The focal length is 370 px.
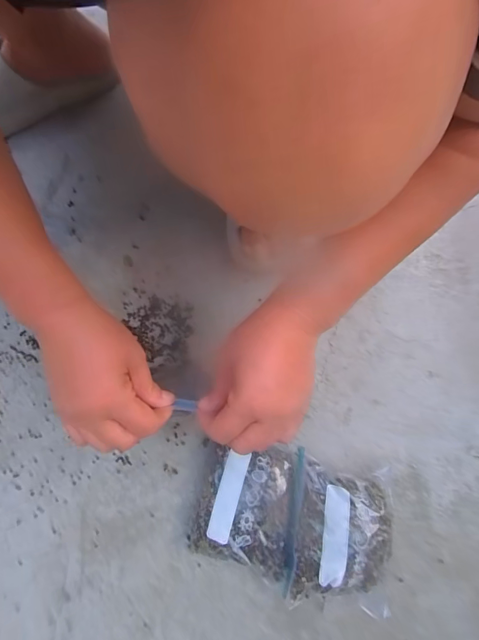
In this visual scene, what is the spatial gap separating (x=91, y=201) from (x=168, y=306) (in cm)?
20.4

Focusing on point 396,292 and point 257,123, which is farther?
point 396,292

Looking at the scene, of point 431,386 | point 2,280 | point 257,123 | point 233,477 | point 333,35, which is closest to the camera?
point 333,35

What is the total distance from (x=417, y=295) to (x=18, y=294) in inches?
18.43

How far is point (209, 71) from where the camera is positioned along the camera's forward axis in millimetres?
135

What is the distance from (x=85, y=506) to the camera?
1.452 ft

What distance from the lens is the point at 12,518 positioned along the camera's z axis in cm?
43.9

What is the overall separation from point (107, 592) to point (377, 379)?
40.2 centimetres

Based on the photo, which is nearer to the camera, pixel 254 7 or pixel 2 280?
pixel 254 7

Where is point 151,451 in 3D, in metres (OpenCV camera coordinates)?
(-0.108, 0.163, 0.459)

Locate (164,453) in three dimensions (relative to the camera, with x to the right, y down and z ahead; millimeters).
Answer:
(-93, 164, 459)

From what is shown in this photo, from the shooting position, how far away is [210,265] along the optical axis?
0.504m

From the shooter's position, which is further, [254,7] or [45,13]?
[45,13]

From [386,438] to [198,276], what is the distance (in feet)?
1.036

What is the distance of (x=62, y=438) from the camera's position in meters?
0.462

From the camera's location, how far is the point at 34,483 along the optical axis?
449 millimetres

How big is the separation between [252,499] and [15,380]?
1.096 feet

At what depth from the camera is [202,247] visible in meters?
0.507

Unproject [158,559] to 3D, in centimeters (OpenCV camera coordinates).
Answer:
(-9.3, 27.5, 42.7)

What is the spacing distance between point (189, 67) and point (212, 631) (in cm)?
51.4

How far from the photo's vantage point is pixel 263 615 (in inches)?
16.40

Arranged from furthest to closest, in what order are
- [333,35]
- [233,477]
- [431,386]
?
[431,386]
[233,477]
[333,35]

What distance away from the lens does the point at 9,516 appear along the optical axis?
439 millimetres
